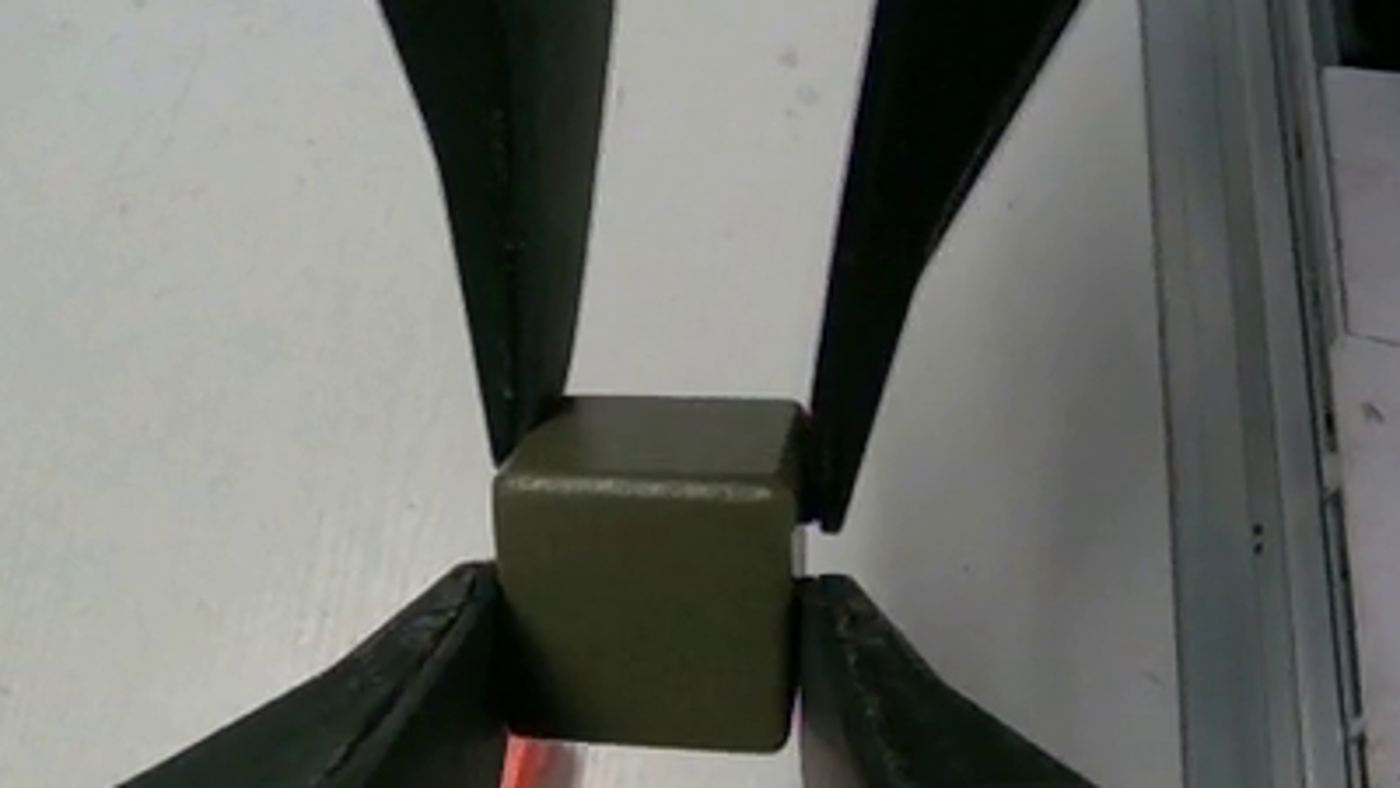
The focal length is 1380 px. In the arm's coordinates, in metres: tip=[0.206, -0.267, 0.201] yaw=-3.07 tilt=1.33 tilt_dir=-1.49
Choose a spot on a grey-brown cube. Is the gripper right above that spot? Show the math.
Grey-brown cube: at (645, 513)
Going straight down, the gripper lands at: (652, 602)
Offset right in the image ≈ 0.001 m
Offset up in the image ≈ 0.002 m
Image right, in the arm's axes = (cos(yaw), sin(yaw)) = (cos(-3.07), sin(-3.07)) = (-0.997, -0.072)
Image up, in the arm's axes = (-sin(yaw), cos(yaw)) = (0.072, -0.997)
Move = offset right × image right + offset up × image up = 0.001 × (-0.997, -0.072) + 0.002 × (0.072, -0.997) = (-0.001, -0.002) m
Goal = tip + move = (0.206, -0.267) + (-0.001, -0.002) = (0.205, -0.269) m
Distance to move = √((-0.001)² + (-0.002)²) = 0.002 m
Lined up (within 0.02 m)? 0.002 < 0.02, so yes
